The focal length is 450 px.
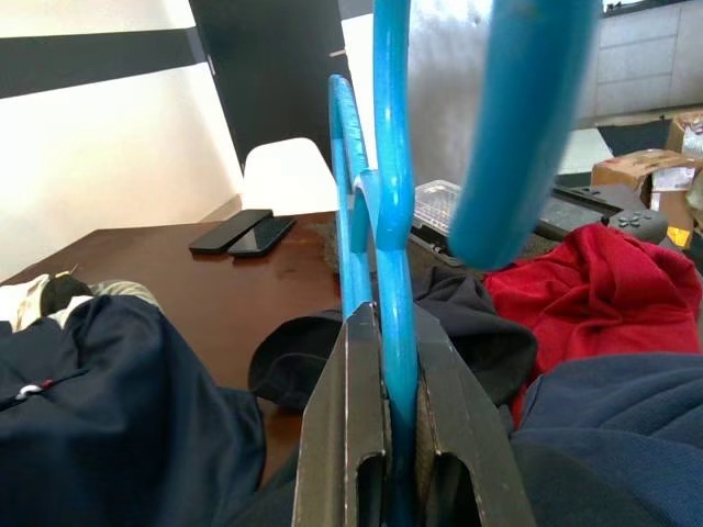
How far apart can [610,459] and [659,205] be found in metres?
1.621

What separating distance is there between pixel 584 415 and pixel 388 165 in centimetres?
20.6

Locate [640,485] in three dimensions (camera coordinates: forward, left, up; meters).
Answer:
(0.161, -0.106, -0.084)

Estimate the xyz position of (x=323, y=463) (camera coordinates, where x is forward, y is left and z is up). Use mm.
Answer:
(63, 4, -29)

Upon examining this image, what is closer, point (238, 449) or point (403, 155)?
point (403, 155)

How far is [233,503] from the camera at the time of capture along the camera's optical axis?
10.97 inches

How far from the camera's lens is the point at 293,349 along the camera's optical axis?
1.150 ft

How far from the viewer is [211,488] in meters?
0.279

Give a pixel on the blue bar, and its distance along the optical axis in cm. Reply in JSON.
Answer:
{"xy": [392, 276], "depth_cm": 8.3}

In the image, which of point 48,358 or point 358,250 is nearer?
point 358,250

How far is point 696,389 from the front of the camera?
203mm

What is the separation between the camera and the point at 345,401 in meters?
0.071

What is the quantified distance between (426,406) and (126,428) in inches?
10.23

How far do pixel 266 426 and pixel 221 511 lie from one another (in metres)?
0.081

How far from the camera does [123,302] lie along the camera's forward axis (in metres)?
0.351

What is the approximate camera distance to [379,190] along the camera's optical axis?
0.083 metres

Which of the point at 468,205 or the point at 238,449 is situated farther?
the point at 238,449

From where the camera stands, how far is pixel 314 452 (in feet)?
0.212
